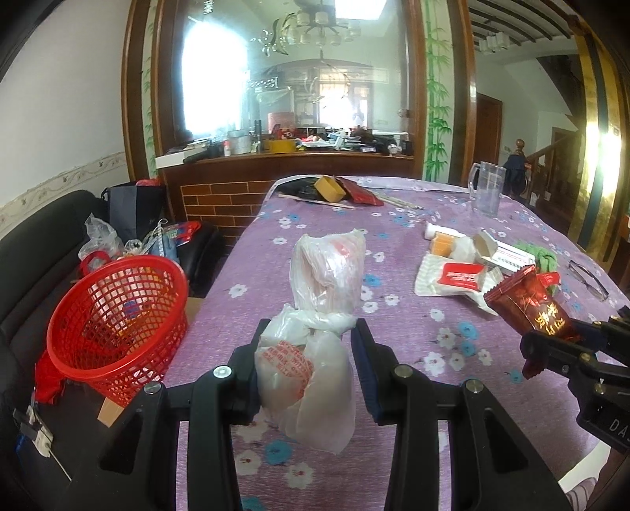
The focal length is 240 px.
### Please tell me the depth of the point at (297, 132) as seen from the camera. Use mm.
Roughly 981 mm.

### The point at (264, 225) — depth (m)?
Looks like 0.44 m.

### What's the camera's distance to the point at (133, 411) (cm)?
It's roughly 5 cm from the lens.

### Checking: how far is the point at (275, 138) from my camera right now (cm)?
Approximately 94 cm.

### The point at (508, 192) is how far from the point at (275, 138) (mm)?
2978 mm or so.

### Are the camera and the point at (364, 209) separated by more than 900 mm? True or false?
false

